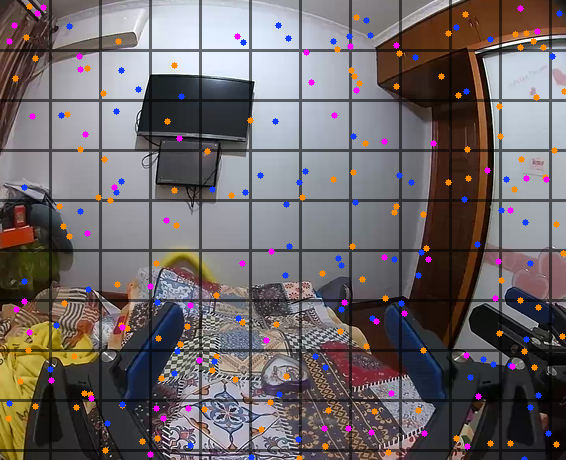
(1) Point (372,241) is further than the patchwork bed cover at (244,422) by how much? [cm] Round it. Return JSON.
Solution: {"answer_cm": 167}
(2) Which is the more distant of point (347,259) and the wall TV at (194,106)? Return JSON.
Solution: {"answer": "point (347,259)"}
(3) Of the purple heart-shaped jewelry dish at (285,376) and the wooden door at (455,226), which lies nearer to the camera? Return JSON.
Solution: {"answer": "purple heart-shaped jewelry dish"}
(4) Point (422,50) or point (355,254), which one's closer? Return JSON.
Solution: {"answer": "point (422,50)"}
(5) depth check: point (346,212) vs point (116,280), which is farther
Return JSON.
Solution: {"answer": "point (346,212)"}
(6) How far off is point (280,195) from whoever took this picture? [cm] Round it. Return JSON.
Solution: {"answer_cm": 167}
